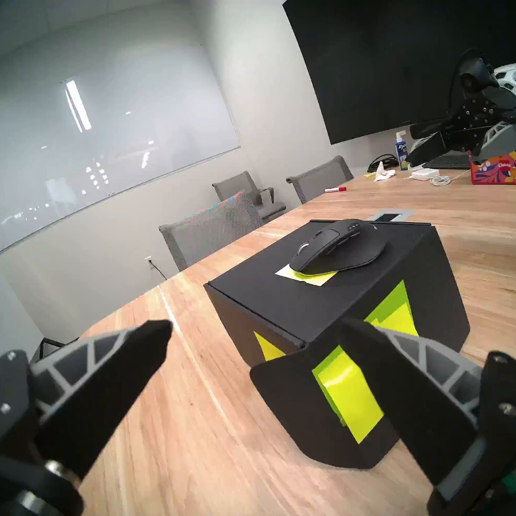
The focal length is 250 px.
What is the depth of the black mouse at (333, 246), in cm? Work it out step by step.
True size ≈ 9.5 cm
Edges: (295, 254), (379, 237)
Size in the image = √((379 - 295)² + (254 - 237)²) = 86 px
Distance = focal length · true size / size in the image = 250 · 9.5 / 86 = 27.6 cm
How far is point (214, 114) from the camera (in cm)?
261.6
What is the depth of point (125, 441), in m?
0.330
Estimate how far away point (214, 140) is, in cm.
266.1
